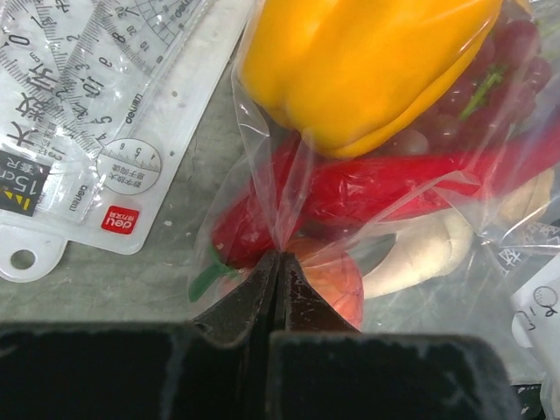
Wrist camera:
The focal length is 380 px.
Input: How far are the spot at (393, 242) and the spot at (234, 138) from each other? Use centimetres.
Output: 9.6 cm
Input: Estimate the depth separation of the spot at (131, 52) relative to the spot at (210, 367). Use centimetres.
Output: 10.3 cm
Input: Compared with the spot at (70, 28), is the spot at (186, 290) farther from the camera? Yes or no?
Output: Yes
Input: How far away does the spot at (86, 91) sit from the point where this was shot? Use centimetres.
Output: 14.5 cm
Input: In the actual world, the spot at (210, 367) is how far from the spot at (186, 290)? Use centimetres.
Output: 16.3 cm
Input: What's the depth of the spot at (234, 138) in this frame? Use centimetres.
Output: 17.3 cm
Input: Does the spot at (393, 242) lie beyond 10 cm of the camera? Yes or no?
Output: Yes
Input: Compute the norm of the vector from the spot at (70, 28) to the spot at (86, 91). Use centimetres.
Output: 2.1 cm
